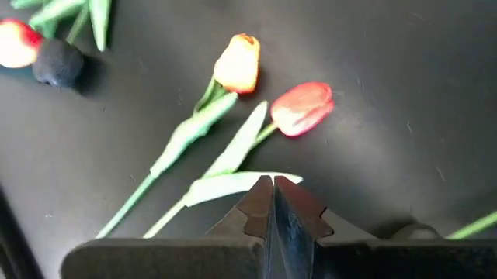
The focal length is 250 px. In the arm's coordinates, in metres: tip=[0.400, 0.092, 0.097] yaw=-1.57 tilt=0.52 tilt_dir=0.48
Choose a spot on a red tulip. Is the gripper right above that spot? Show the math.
Red tulip: pixel (304, 105)
Spot straight below the gripper: (294, 177)
Error right in the image: about 0.010 m
Error up in the image: about 0.052 m
Image right, in the arm's axes = (cos(yaw), sin(yaw)) = (cos(-1.57), sin(-1.57)) = (0.001, -1.000)
Image up, in the arm's axes = (-sin(yaw), cos(yaw)) = (1.000, 0.001)
Move = error right * image right + error up * image up = 0.010 * (0.001, -1.000) + 0.052 * (1.000, 0.001) = (0.052, -0.010) m
New position = tip + move = (0.400, 0.092) + (0.052, -0.010) = (0.452, 0.082) m
Length of the move = sqrt(0.052^2 + (-0.010)^2) = 0.053 m
Lined up (within 0.02 m)? 0.053 >= 0.02, so no
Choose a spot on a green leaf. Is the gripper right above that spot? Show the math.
Green leaf: pixel (192, 129)
Spot straight below the gripper: (294, 177)
Error right in the image: about -0.080 m
Error up in the image: about 0.039 m
Image right, in the arm's axes = (cos(yaw), sin(yaw)) = (cos(-1.57), sin(-1.57)) = (0.001, -1.000)
Image up, in the arm's axes = (-sin(yaw), cos(yaw)) = (1.000, 0.001)
Move = error right * image right + error up * image up = -0.080 * (0.001, -1.000) + 0.039 * (1.000, 0.001) = (0.039, 0.080) m
New position = tip + move = (0.400, 0.092) + (0.039, 0.080) = (0.439, 0.172) m
Length of the move = sqrt(0.039^2 + 0.080^2) = 0.089 m
Lined up (within 0.02 m)? 0.089 >= 0.02, so no
